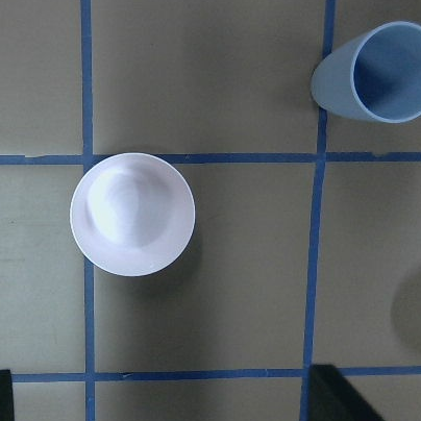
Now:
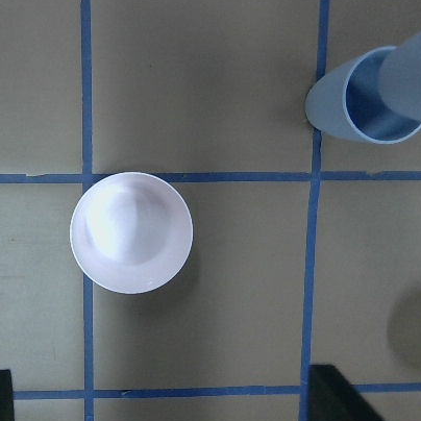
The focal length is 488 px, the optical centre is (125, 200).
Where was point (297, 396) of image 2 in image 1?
[299, 379]
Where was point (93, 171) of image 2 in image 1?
[93, 152]
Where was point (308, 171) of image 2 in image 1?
[313, 152]
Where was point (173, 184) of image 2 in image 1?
[175, 166]
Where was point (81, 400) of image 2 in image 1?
[82, 383]
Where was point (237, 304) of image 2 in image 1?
[239, 287]
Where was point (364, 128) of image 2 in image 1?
[371, 107]
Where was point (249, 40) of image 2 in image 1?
[254, 16]
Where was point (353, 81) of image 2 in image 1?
[361, 58]
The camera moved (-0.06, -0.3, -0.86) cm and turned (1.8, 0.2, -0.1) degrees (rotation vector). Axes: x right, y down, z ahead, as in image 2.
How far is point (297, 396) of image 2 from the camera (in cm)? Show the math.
In image 1: (299, 379)
Lens distortion: small
With the camera's turn undone = (299, 379) rotated by (-1.8, -0.2, 0.1) degrees = (299, 397)
Disparity in x = 299 − 297 = 2 px, too small to triangulate
Estimated depth ≈ 55.0 cm
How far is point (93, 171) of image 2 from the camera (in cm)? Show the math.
In image 1: (93, 152)
Lens distortion: small
With the camera's turn undone = (93, 152) rotated by (-1.8, -0.2, 0.1) degrees = (91, 167)
Disparity in y = 167 − 171 = -4 px, too small to triangulate
Estimated depth ≈ 50.7 cm
